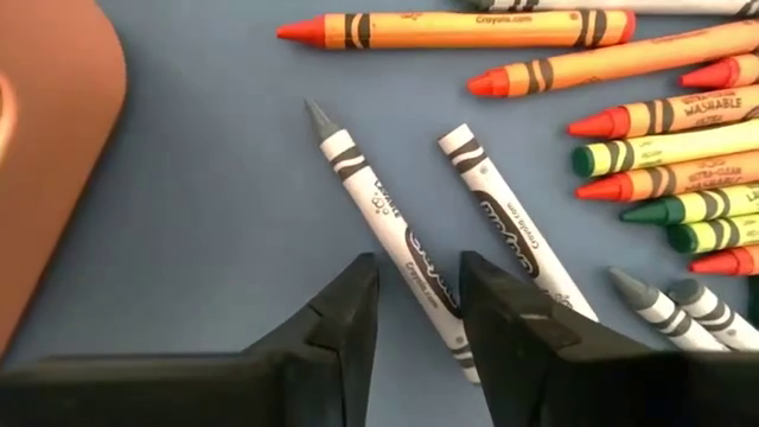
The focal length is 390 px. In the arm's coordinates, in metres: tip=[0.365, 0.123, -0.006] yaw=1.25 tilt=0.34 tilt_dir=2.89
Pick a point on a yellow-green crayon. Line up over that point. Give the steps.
Yellow-green crayon: at (724, 233)
Where the gripper would land: (417, 277)
Error right in the picture ≈ 0.082 m
Error up in the picture ≈ 0.014 m
Picture right, in the arm's axes = (cos(yaw), sin(yaw)) = (cos(1.25), sin(1.25)) = (0.315, 0.949)
Picture up, in the arm's axes = (-sin(yaw), cos(yaw)) = (-0.949, 0.315)
Move = error right × picture right + error up × picture up = 0.082 × (0.315, 0.949) + 0.014 × (-0.949, 0.315) = (0.013, 0.082) m
Target = tip + move = (0.365, 0.123) + (0.013, 0.082) = (0.378, 0.205) m
Length of the move = √(0.013² + 0.082²) = 0.083 m
Already lined up (within 0.02 m)? 0.083 ≥ 0.02, so no
